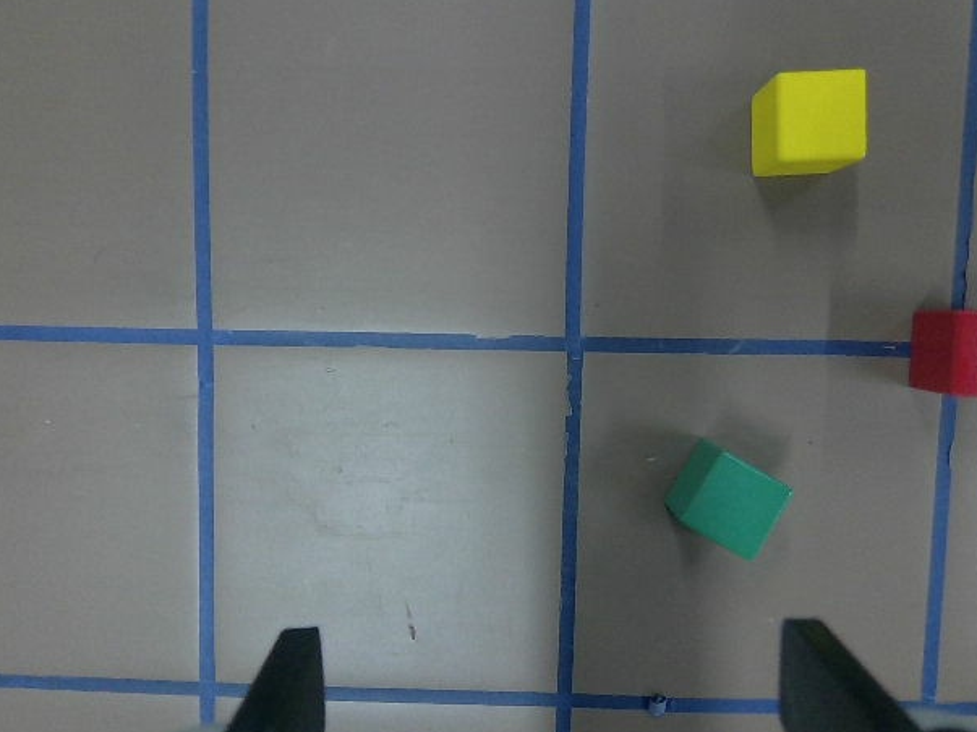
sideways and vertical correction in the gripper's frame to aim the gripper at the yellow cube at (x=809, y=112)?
165 mm right / 171 mm up
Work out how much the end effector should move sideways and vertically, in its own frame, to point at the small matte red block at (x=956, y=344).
255 mm right / 42 mm up
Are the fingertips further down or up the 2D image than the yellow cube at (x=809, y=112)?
down
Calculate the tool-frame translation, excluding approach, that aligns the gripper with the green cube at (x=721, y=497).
121 mm right / 47 mm down
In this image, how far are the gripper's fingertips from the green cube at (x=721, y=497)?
approx. 302 mm
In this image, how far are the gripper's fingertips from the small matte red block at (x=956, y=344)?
approx. 380 mm
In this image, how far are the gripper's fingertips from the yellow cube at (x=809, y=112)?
approx. 368 mm
